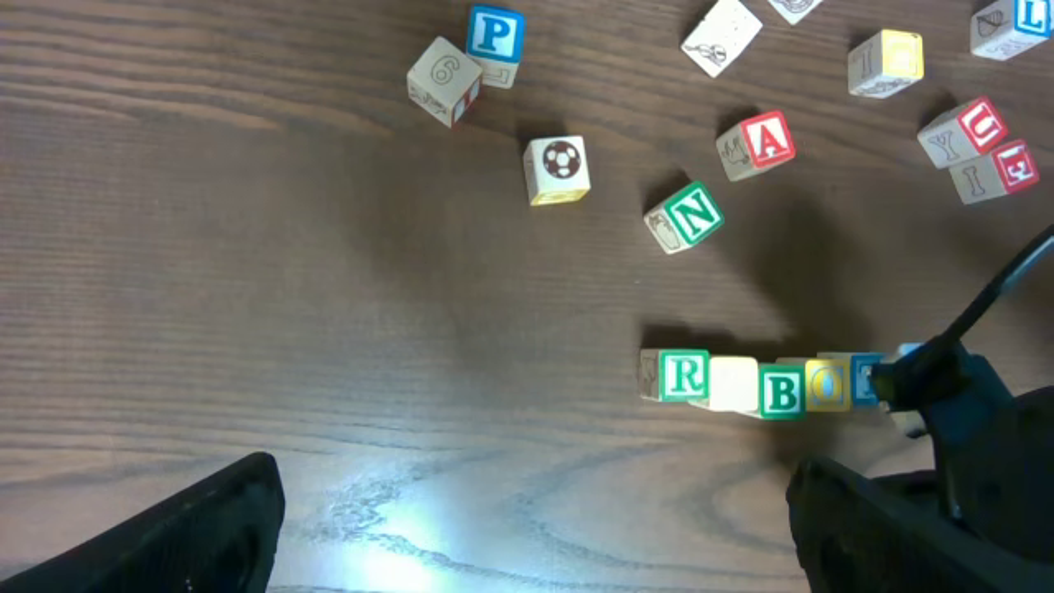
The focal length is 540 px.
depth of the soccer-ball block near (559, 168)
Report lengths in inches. 11.6 inches
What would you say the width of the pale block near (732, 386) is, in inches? 1.2 inches
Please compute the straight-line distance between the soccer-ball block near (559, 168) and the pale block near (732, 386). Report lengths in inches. 6.1 inches
